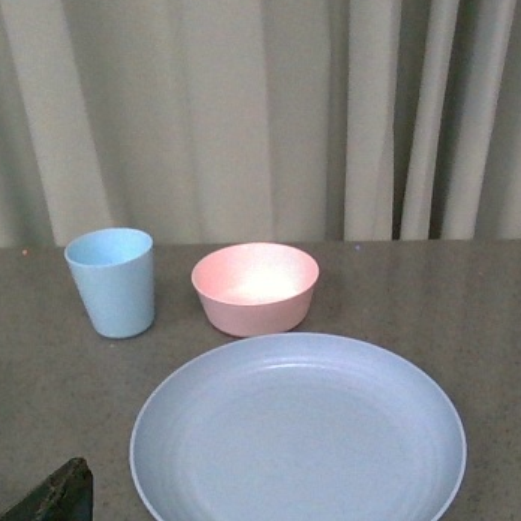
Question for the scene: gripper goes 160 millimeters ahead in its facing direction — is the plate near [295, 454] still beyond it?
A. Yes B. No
A
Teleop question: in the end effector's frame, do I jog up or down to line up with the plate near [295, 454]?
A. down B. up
A
